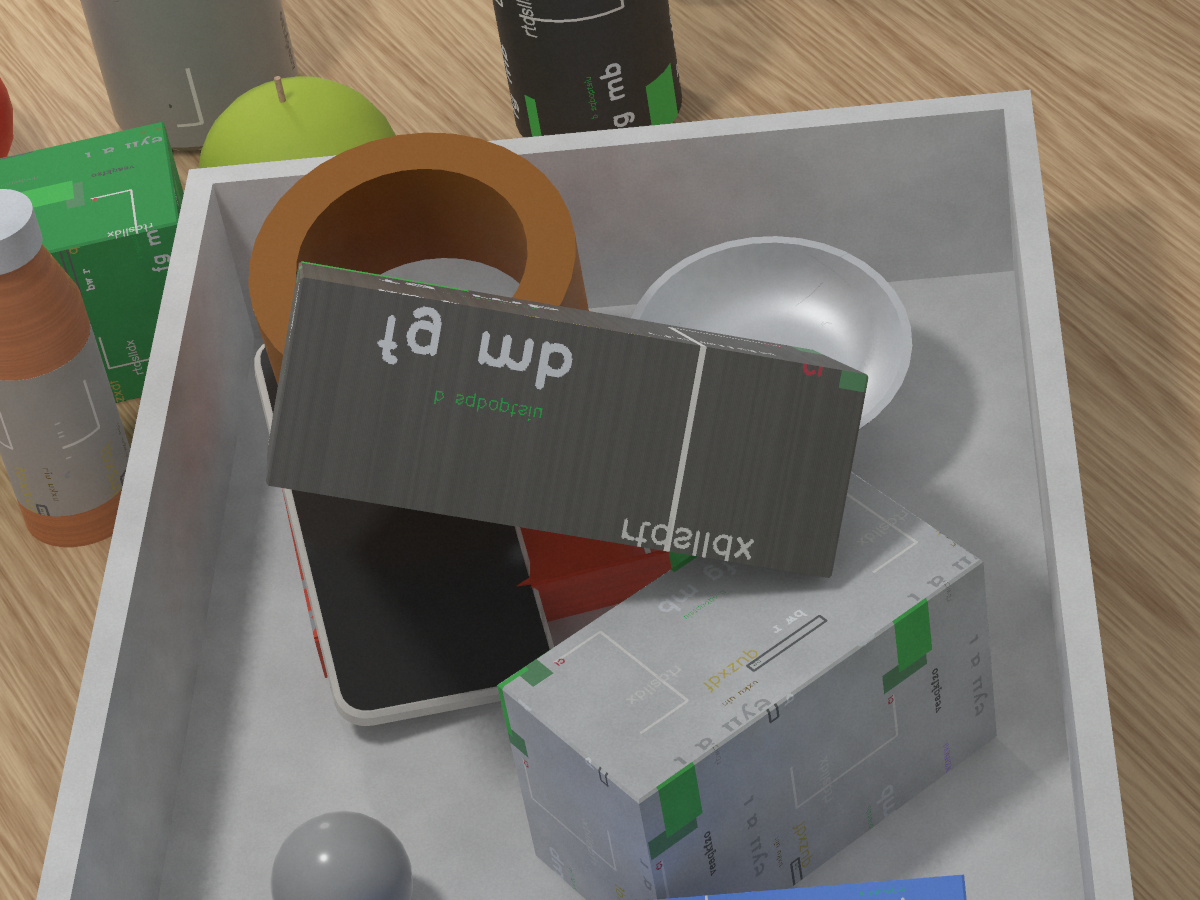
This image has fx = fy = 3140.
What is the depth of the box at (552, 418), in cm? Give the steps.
Actual span: about 16.7 cm
Edge pixels: (280, 372), (851, 469)
Span in the image = sqrt((851 - 280)^2 + (469 - 372)^2) = 579 px
Distance = focal length * actual span / span in the image = 3140 * 16.7 / 579 = 90.6 cm
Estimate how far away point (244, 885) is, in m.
0.963
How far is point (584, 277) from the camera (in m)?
1.141
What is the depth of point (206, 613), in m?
1.055
